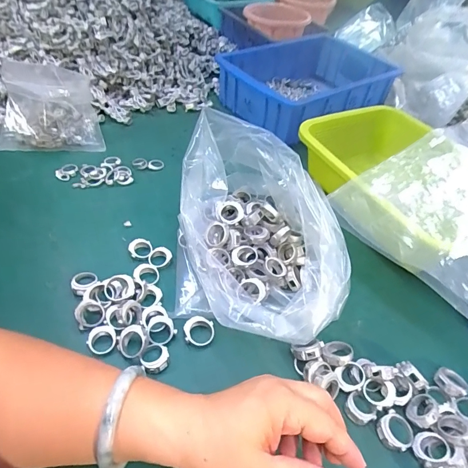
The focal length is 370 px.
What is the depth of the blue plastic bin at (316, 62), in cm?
66.6
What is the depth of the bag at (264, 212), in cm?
37.1
